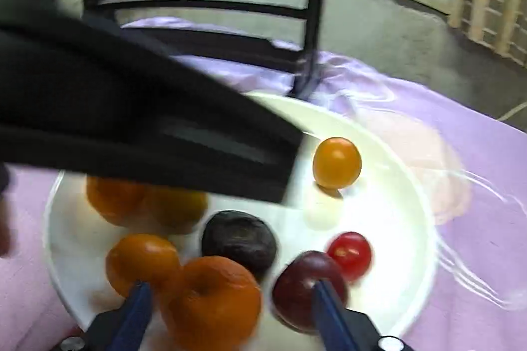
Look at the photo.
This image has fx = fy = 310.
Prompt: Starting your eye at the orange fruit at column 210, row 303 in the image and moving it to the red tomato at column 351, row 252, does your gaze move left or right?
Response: right

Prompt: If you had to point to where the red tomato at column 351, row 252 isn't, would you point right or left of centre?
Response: left

